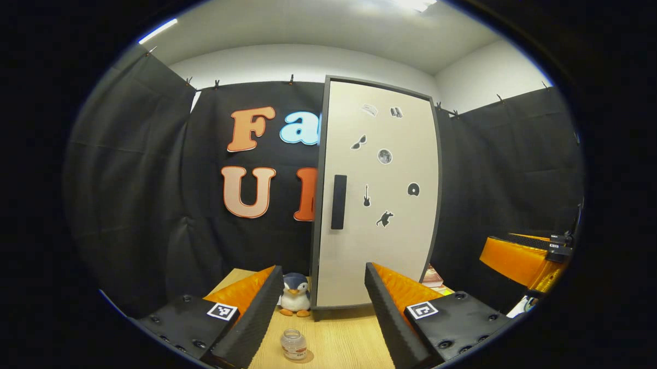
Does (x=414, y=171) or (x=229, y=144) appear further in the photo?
(x=229, y=144)

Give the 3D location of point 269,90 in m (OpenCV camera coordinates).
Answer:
(-0.397, -0.735, 0.983)

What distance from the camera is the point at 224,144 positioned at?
35.57 inches

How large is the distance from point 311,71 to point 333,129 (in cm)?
99.0

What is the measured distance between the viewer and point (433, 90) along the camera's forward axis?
1.286 meters

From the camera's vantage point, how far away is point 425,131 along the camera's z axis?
49.2 cm

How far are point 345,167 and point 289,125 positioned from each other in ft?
2.251

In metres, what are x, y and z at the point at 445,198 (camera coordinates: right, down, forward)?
(0.836, 0.112, 1.039)

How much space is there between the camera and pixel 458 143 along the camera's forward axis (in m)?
1.101

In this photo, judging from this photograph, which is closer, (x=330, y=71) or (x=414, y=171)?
(x=414, y=171)

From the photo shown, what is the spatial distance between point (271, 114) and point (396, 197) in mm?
917

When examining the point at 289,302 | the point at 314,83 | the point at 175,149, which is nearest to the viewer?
the point at 289,302

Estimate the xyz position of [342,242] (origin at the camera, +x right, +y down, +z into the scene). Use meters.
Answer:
(0.039, 0.182, 0.456)

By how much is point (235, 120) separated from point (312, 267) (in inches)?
40.19

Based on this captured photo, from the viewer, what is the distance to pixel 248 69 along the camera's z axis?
3.141ft

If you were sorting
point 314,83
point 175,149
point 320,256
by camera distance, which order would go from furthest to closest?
point 314,83
point 175,149
point 320,256

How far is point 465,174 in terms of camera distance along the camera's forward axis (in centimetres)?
107.0

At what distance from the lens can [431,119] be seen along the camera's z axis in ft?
1.634

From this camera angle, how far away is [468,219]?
3.407 ft

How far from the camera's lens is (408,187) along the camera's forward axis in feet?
1.564

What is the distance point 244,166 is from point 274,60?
100.2 centimetres

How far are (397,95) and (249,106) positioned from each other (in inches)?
35.73
